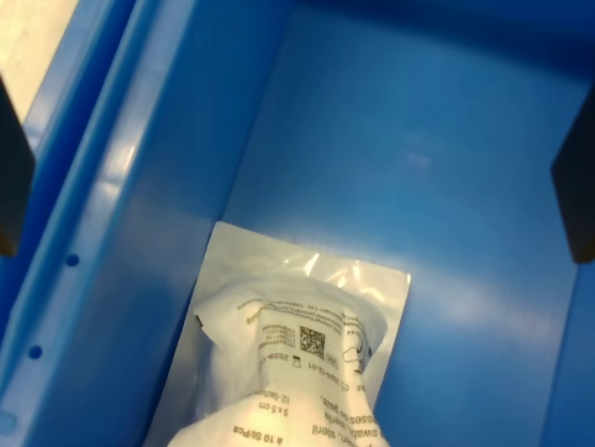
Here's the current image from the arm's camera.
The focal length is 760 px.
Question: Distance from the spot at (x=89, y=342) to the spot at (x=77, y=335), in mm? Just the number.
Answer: 9

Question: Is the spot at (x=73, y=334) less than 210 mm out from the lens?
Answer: yes

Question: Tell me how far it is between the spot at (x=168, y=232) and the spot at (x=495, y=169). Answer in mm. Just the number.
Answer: 133

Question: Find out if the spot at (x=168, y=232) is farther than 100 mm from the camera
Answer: yes

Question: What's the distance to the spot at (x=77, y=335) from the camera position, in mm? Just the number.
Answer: 157

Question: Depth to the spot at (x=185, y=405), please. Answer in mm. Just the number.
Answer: 247

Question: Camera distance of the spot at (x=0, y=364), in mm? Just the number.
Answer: 149

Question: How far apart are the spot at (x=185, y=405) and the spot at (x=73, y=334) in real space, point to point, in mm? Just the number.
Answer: 100

